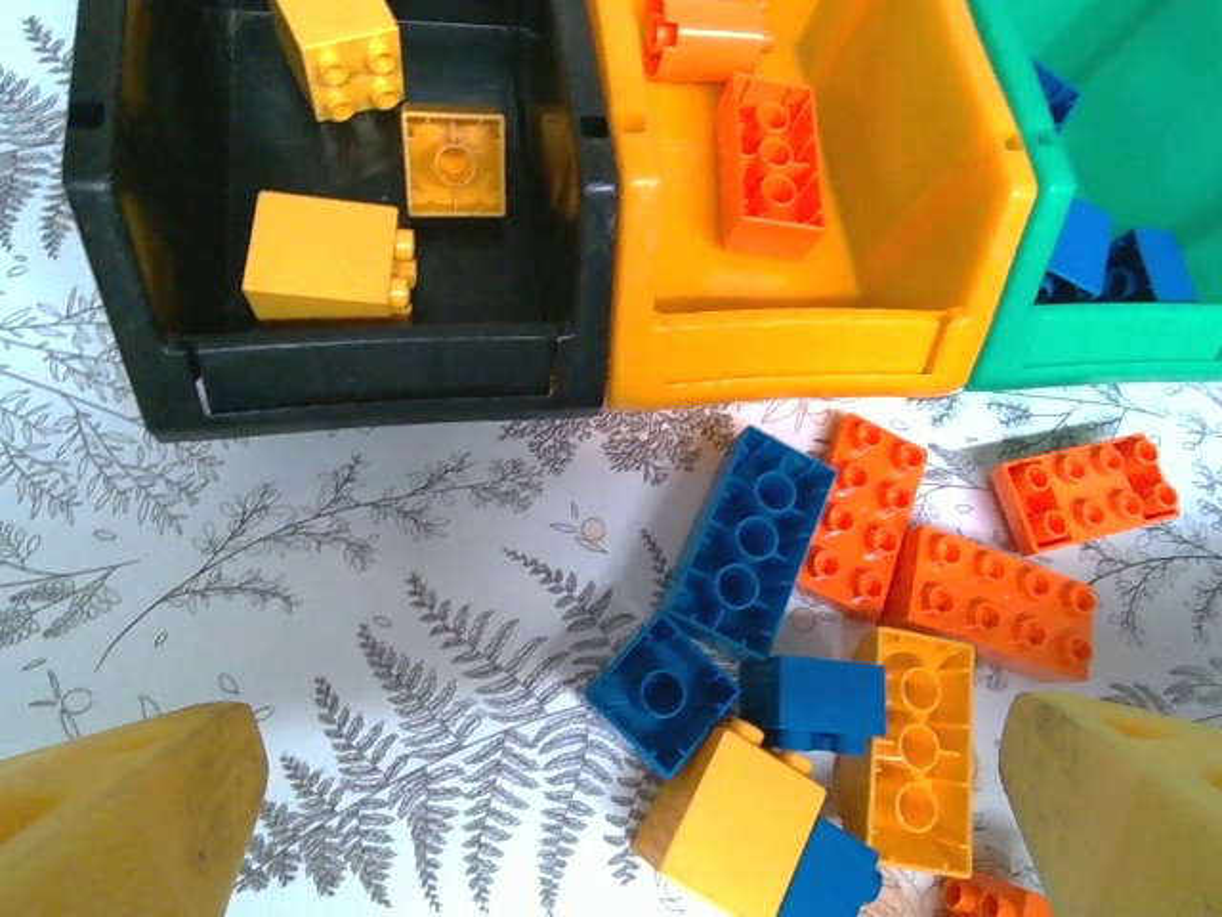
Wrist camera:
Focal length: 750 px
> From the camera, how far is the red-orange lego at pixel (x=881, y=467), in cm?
25.0 centimetres
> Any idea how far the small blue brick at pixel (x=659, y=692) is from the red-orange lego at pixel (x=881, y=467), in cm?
10.9 centimetres
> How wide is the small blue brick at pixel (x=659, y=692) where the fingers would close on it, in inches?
1.2 inches
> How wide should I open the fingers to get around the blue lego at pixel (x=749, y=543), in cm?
3.5 centimetres
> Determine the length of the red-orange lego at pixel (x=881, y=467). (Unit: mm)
61 millimetres
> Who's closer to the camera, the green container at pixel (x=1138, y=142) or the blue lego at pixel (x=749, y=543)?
the blue lego
